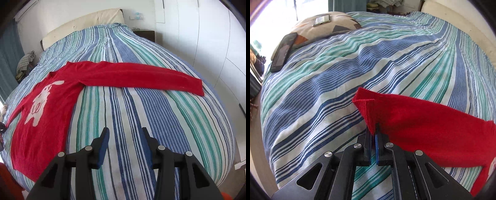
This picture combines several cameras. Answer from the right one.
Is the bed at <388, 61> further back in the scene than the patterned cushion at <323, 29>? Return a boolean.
False
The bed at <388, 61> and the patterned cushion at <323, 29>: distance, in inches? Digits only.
10.5
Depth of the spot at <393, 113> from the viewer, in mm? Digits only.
109
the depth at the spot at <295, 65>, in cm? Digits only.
15.4
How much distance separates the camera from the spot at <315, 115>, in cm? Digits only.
10.7
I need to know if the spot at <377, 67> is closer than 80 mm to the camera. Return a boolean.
False
